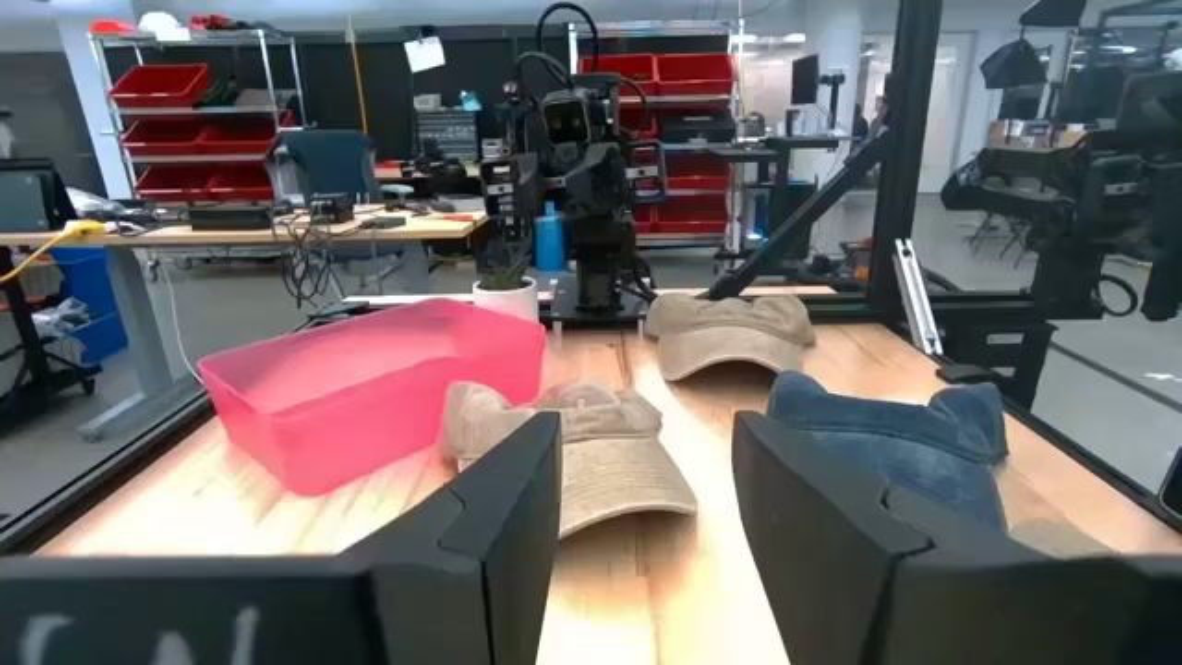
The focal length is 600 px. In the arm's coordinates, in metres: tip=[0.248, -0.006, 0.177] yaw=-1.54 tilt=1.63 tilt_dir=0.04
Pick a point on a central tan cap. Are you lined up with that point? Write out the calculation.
Central tan cap: pixel (577, 453)
Where the gripper would land if lowered vertically: below the image
Error right in the image ≈ -0.025 m
Error up in the image ≈ 0.254 m
Image right, in the arm's axes = (cos(yaw), sin(yaw)) = (cos(-1.54), sin(-1.54)) = (0.031, -1.000)
Image up, in the arm's axes = (-sin(yaw), cos(yaw)) = (1.000, 0.031)
Move = error right × image right + error up × image up = -0.025 × (0.031, -1.000) + 0.254 × (1.000, 0.031) = (0.253, 0.033) m
Goal = tip + move = (0.248, -0.006) + (0.253, 0.033) = (0.501, 0.027) m
Distance to move = √(0.253² + 0.033²) = 0.255 m
Lined up (within 0.02 m)? 0.255 ≥ 0.02, so no
